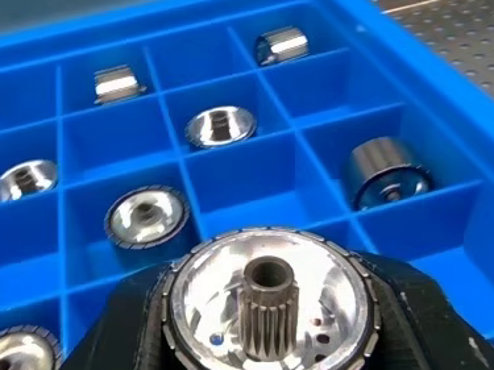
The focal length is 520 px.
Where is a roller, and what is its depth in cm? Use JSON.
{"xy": [266, 340], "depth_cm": 7.9}
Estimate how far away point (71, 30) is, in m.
0.27
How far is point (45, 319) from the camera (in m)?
0.18
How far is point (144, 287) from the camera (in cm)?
8.6
